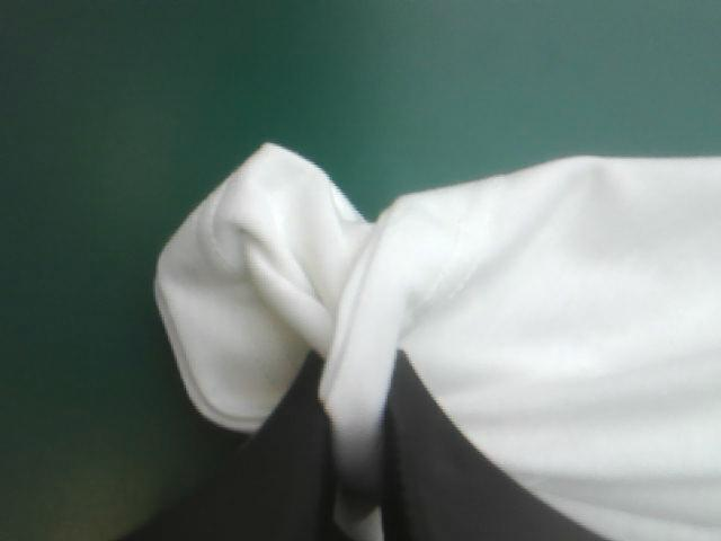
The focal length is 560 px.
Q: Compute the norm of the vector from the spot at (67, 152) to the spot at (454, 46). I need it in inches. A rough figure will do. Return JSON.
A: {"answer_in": 5}
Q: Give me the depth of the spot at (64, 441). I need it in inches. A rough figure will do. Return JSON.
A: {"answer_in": 5}
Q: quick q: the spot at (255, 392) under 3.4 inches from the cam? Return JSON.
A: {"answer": false}
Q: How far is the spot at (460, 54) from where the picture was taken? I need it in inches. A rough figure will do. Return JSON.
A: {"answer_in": 7}
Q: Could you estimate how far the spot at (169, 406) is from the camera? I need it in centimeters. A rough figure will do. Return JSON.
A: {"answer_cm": 13}
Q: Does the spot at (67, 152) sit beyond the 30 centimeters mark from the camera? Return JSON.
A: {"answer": false}
